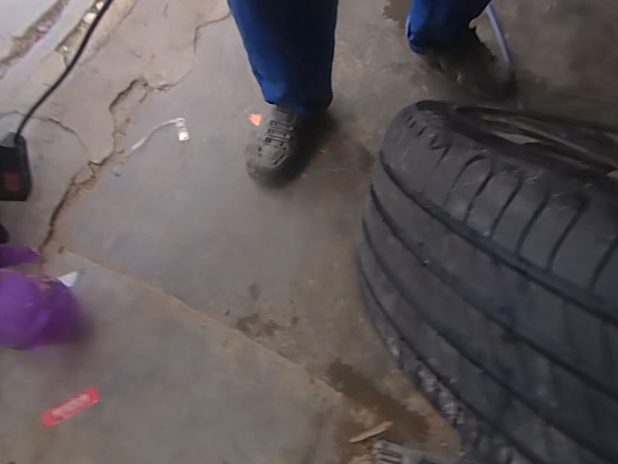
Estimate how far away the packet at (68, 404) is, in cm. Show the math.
Edges: (41, 421), (98, 391)
Actual size ~ 11.1 cm
Size in pixels = sqrt((98 - 41)**2 + (421 - 391)**2) = 64 px
Focal length ~ 370 px
Depth = focal length * actual size / size in pixels = 370 * 11.1 / 64 = 64.2 cm
